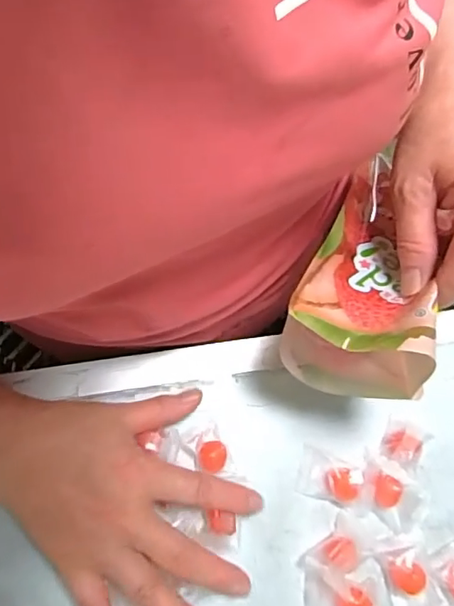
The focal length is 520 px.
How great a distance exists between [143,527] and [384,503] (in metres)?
0.17

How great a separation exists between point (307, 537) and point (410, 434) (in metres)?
0.10

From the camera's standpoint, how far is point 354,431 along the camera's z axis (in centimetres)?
40.2

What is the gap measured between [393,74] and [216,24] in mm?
88

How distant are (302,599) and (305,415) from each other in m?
0.12

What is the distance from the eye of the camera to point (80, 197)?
0.21 meters

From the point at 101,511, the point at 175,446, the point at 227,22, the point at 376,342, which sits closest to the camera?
the point at 227,22

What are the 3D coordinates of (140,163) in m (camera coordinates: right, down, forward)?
(-0.035, -0.057, 0.203)

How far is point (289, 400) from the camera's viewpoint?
405 millimetres

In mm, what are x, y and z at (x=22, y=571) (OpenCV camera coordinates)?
(-137, 177, 359)

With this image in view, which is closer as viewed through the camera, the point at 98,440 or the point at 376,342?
the point at 376,342

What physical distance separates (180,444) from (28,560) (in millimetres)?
126

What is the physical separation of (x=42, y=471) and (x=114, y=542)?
6.0 cm

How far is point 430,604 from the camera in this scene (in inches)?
15.17

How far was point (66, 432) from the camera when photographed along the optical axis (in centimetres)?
32.6

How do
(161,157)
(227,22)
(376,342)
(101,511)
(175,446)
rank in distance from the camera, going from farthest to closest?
1. (175,446)
2. (101,511)
3. (376,342)
4. (161,157)
5. (227,22)

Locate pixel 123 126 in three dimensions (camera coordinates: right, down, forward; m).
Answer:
(-0.039, -0.067, 0.187)

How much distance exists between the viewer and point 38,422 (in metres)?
0.32

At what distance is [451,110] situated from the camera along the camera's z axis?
28.3 cm

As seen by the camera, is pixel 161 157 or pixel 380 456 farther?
pixel 380 456

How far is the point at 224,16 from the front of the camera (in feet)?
0.54

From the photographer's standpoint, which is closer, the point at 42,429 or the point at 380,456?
the point at 42,429

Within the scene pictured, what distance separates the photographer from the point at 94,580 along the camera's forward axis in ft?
1.08
